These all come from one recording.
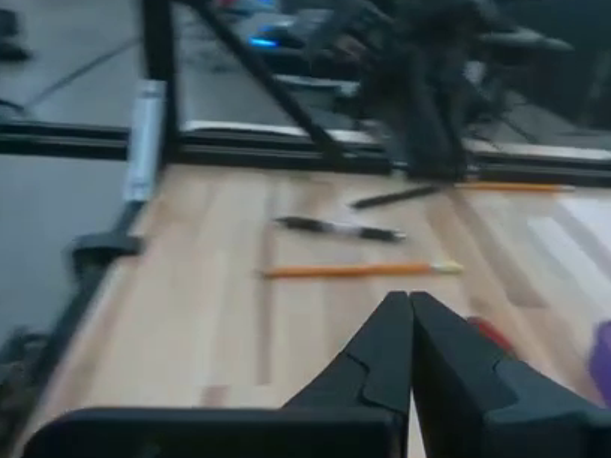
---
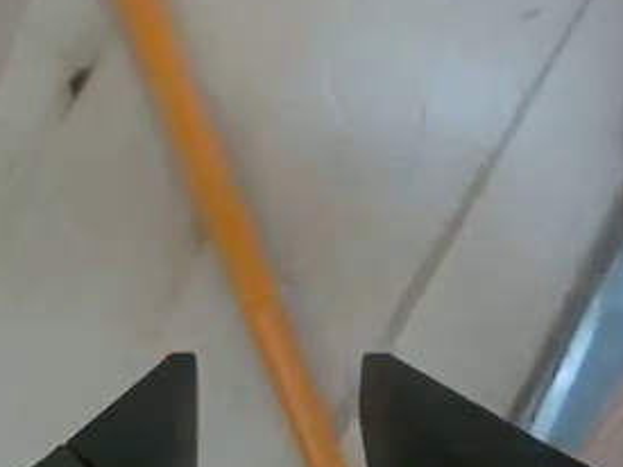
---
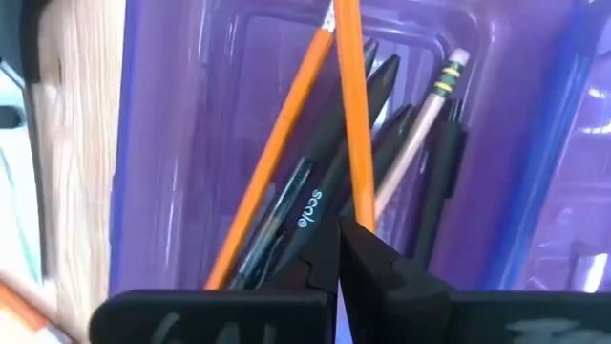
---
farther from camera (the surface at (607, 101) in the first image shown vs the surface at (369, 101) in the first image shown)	the surface at (607, 101) in the first image shown
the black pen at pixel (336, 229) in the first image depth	0.54 meters
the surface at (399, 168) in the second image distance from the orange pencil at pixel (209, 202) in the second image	0.04 meters
